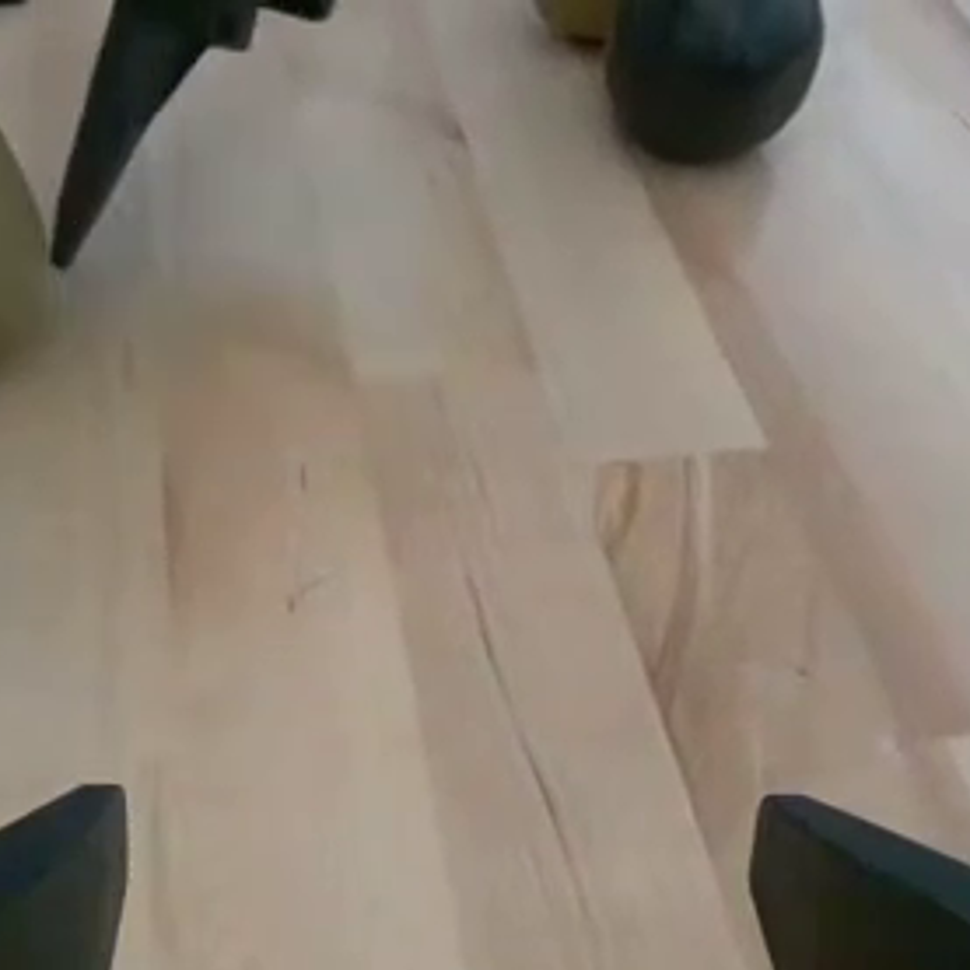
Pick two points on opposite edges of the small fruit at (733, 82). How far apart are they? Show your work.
Real size ≈ 5.3 cm
Opposite edges: (611, 82), (810, 82)
Apparent size = 810 − 611 = 199 px
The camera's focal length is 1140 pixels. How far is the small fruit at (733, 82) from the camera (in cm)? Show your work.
Distance = focal length × real size / apparent size = 1140 × 5.3 / 199 = 30.4 cm
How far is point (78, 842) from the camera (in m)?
0.092
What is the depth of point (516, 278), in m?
0.296
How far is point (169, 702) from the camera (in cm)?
21.9
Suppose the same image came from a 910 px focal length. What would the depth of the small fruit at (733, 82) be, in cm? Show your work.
Distance = focal length × real size / apparent size = 910 × 5.3 / 199 = 24.2 cm
